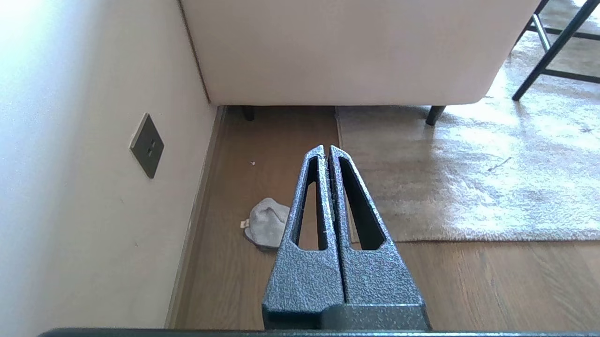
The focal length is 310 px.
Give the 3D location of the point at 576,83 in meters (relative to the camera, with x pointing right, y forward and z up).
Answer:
(1.123, 1.229, 0.371)

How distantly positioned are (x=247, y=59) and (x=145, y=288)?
0.580 m

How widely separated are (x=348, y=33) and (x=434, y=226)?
55.1 centimetres

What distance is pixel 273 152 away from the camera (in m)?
0.995

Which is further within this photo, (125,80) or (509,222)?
(509,222)

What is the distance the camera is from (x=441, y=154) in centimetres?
98.9

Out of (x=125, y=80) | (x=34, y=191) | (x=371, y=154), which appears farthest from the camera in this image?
(x=371, y=154)

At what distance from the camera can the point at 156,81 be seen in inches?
22.43

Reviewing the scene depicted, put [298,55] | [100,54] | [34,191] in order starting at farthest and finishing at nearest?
[298,55] > [100,54] > [34,191]

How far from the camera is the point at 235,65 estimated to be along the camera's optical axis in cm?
80.9

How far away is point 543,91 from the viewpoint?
3.914 ft

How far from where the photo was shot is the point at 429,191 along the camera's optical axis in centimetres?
89.9

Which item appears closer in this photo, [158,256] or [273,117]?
[158,256]

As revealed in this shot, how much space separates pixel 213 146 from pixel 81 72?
0.570 metres

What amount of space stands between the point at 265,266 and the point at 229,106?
0.623 metres

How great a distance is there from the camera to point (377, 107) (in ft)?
3.670

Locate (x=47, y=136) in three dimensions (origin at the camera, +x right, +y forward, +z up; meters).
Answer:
(-0.263, 0.318, 0.040)

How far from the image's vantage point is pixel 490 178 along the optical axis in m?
0.932

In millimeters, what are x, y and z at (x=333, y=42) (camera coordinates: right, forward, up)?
(86, 763, 329)

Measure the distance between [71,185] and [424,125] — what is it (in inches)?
40.23

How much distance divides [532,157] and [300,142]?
759 millimetres

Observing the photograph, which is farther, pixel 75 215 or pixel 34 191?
pixel 75 215

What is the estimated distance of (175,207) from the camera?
0.661 metres
